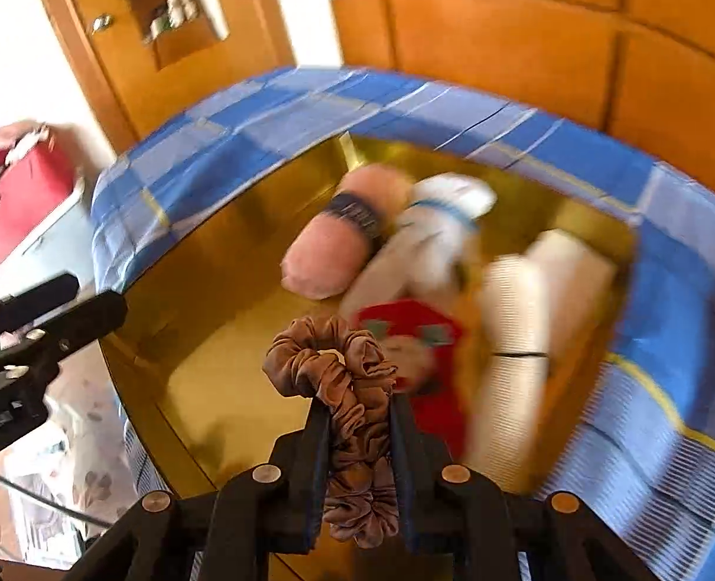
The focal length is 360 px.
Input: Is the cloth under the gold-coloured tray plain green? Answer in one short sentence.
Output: No, the cloth is a blue checked pattern.
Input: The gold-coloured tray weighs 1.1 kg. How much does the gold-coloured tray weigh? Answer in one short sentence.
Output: The gold-coloured tray weighs 1.1 kg.
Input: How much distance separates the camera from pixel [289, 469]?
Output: Approximately 0.080 m
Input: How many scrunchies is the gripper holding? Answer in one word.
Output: One
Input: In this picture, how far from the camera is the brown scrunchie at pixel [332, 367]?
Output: Approximately 0.114 m
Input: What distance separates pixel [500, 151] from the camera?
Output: Approximately 0.336 m
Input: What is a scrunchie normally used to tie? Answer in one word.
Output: Hair
